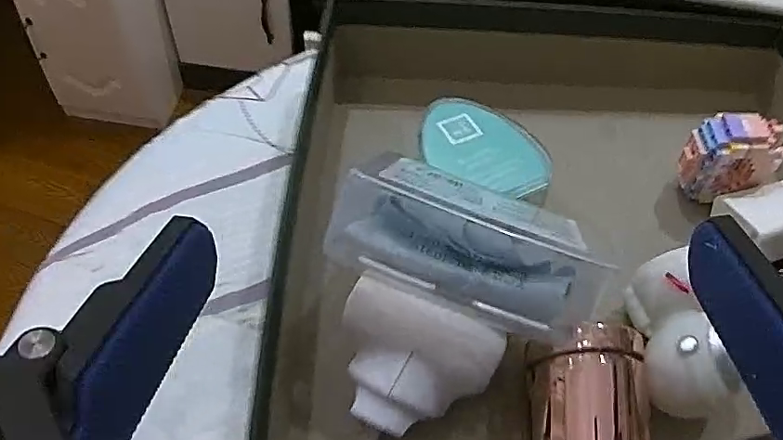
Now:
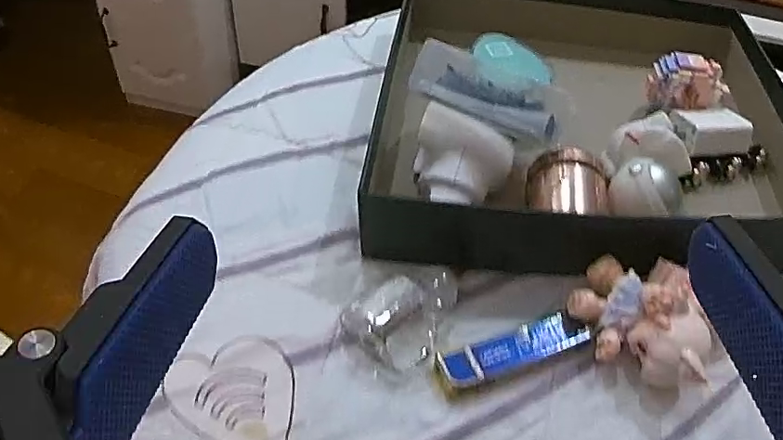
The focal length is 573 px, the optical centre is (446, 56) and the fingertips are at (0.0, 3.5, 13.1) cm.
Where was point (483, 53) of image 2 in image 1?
[437, 138]
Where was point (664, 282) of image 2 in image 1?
out of view
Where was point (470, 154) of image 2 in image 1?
[428, 359]
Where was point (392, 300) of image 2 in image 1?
out of view
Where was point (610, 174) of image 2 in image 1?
[645, 342]
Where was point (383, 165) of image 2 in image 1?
[294, 348]
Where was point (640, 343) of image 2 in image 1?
out of view
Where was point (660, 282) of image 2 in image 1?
out of view
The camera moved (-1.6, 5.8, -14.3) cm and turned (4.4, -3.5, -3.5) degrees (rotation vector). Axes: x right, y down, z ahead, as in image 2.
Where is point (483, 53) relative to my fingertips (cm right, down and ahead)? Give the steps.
In image 1: (437, 138)
Lens distortion: small
With the camera's turn undone = (437, 138) rotated by (-4.4, 3.5, 3.5) degrees = (466, 184)
Shift in y = 184 − 53 = 131 px
Pixels from centre = 184 − 56 = 128 px
Depth = (focal length × move down − pixels from centre × move ahead) / shift = (573 × 5.8 − 128 × (-14.3)) / 131 = (3323.4 − (-1830.4)) / 131 = 5153.8 / 131 = 39.3 cm
Right of the camera = (x − centre x) × depth / focal length = (483 − 446) × 39.3 / 573 = 2.5 cm
Down from the camera = (y − centre y) × depth / focal length = (53 − 56) × 39.3 / 573 = -0.2 cm
From the fingertips = (right, down, depth) − fingertips = (2.5, -0.2, 39.3) − (0.0, 3.5, 13.1) = (2.5, -3.7, 26.2) cm
Between the fingers? no
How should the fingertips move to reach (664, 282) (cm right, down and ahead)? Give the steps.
In image 1: out of view, so can't triangulate
Depth ≈ 24.7 cm
Right of the camera ≈ 10.6 cm
Down from the camera ≈ 11.0 cm
From the fingertips = (right, down, depth) − fingertips = (10.6, 11.0, 24.7) − (0.0, 3.5, 13.1) = (10.6, 7.5, 11.6) cm
Between the fingers? no
